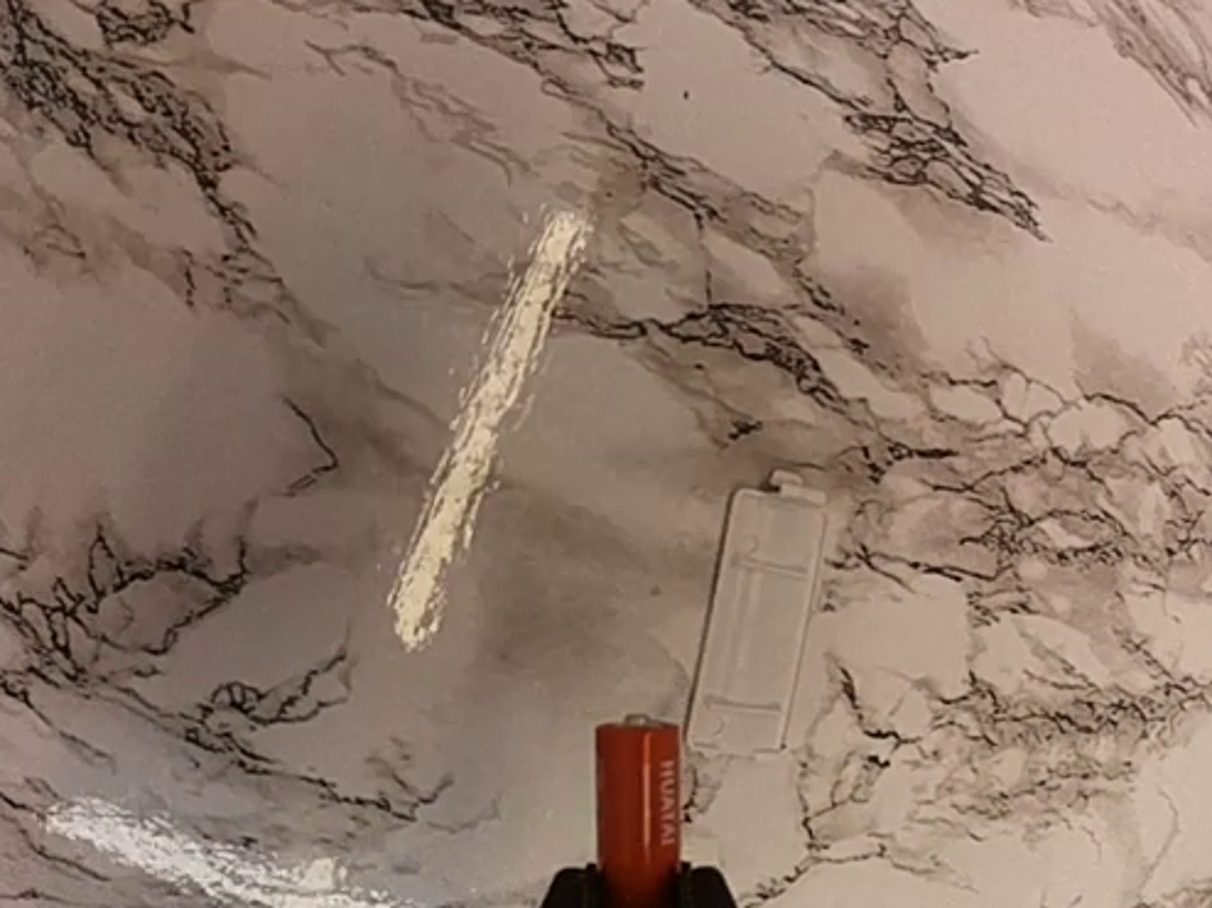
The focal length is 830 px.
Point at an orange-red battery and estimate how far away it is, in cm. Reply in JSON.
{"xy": [641, 749], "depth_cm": 8.6}
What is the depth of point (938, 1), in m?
0.20
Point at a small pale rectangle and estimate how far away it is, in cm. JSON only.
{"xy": [766, 590], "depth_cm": 17.1}
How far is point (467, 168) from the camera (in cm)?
15.7
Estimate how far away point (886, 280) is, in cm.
18.8
